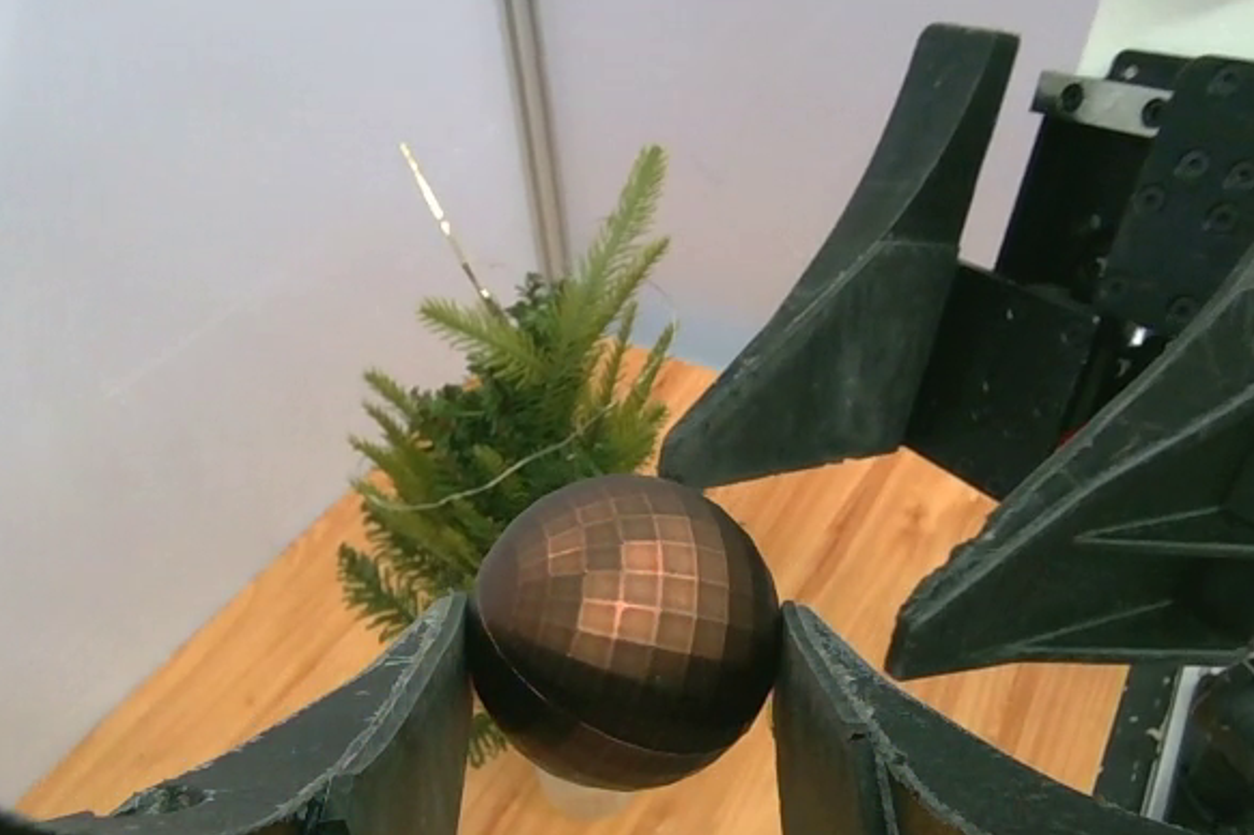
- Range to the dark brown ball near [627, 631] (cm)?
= 12.3
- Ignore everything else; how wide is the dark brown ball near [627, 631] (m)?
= 0.043
